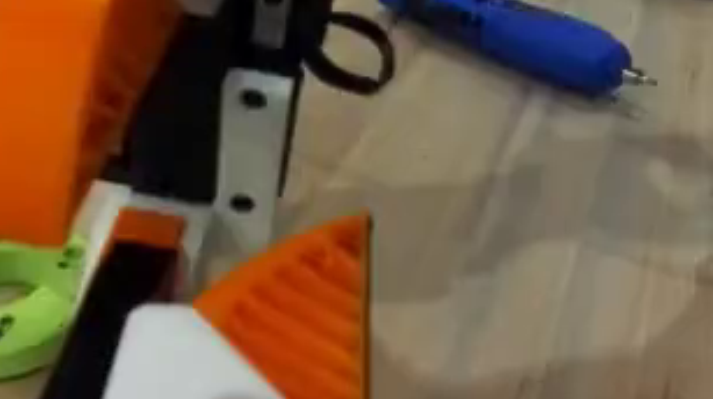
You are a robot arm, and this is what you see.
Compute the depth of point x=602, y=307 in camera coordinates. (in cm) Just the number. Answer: 42.3
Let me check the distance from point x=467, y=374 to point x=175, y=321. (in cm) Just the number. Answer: 24.4
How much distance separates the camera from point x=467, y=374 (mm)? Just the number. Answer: 380
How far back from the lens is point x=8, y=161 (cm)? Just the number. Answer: 13.3
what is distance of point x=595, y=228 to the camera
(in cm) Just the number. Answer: 47.3
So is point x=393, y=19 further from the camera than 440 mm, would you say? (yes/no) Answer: Yes.
